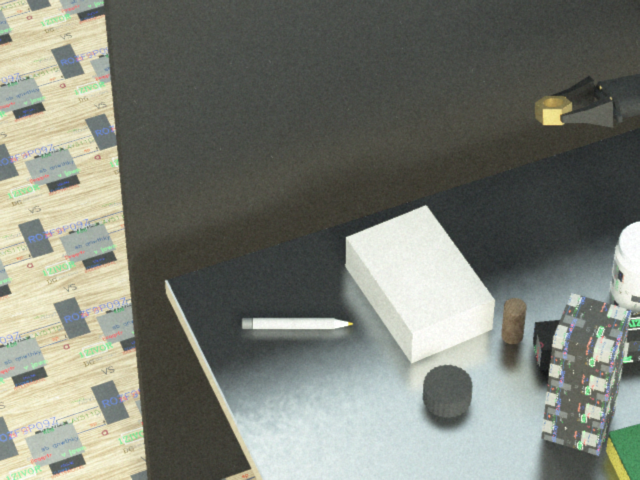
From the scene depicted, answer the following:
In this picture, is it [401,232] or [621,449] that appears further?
[401,232]

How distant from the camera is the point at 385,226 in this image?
3.091m

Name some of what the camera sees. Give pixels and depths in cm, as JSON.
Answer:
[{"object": "box", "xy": [419, 283], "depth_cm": 303.2}, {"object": "marker", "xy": [292, 323], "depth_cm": 305.2}]

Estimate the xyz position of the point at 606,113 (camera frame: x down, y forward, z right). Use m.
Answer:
(-0.150, 2.914, 0.341)

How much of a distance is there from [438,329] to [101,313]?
103.2 cm

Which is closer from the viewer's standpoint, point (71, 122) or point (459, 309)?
point (459, 309)

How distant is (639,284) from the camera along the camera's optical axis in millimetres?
3016

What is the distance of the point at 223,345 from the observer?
119.91 inches

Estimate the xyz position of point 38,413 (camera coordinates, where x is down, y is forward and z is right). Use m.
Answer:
(0.268, 3.783, -0.435)

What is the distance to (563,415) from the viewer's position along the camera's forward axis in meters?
2.905

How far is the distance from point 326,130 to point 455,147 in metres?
0.224

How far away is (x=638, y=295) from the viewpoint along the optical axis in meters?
3.032

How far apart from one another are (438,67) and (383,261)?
301 mm

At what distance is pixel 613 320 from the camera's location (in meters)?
2.814

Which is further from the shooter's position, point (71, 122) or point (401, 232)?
point (71, 122)

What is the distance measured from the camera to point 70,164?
4.112 m

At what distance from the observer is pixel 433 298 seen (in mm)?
3016

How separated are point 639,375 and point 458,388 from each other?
0.758 ft
